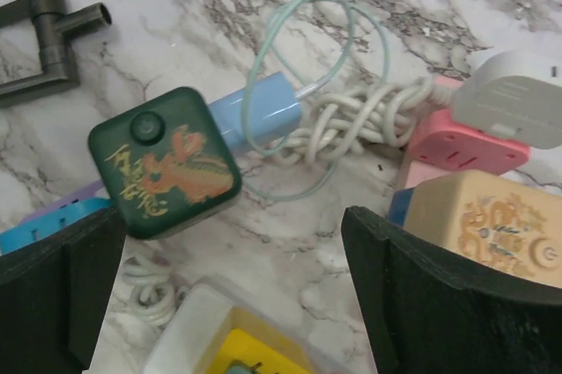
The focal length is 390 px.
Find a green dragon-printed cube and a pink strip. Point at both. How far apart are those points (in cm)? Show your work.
Green dragon-printed cube: pixel (166, 163), depth ≈ 17.0 cm
Pink strip: pixel (455, 143), depth ≈ 25.3 cm
Gap across the image ≈ 17.1 cm
Depth gap = 25.3 - 17.0 = 8.3 cm
Distance = sqrt(gap across the image^2 + depth gap^2) = sqrt(17.1^2 + 8.3^2) = 19.0 cm
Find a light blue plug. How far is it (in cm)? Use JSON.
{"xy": [256, 108], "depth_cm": 18.9}
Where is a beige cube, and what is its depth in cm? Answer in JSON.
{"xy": [485, 217], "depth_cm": 17.5}
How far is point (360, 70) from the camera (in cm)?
33.4
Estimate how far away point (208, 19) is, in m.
0.337
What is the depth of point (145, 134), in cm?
17.1
